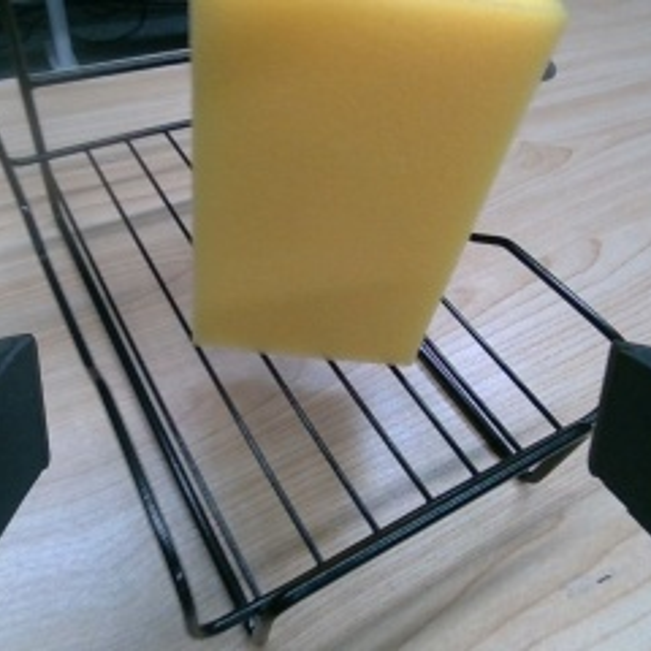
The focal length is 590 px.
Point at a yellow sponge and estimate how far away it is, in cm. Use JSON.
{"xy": [364, 96], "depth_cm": 11.8}
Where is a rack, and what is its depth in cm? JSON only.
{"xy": [364, 446], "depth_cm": 20.9}
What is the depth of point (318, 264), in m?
0.153
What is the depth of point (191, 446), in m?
0.203
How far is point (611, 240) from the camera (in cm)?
29.1
